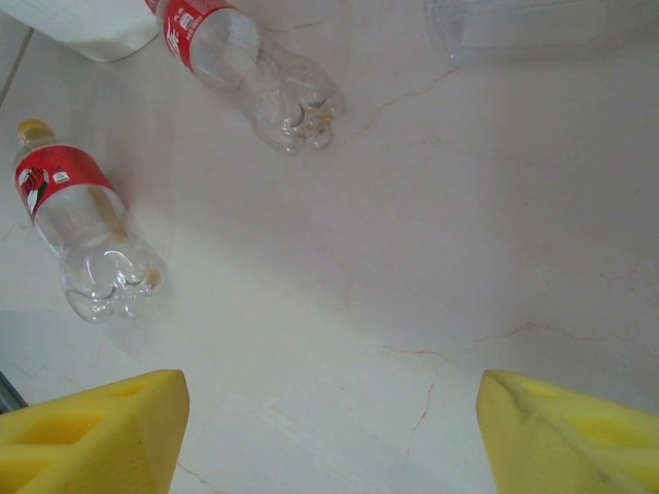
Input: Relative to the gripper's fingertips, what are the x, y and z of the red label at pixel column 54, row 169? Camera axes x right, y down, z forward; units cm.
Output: (-23.3, -9.9, 24.5)
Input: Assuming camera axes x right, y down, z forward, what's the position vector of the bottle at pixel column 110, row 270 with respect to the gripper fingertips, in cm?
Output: (-16.3, -1.6, 20.6)
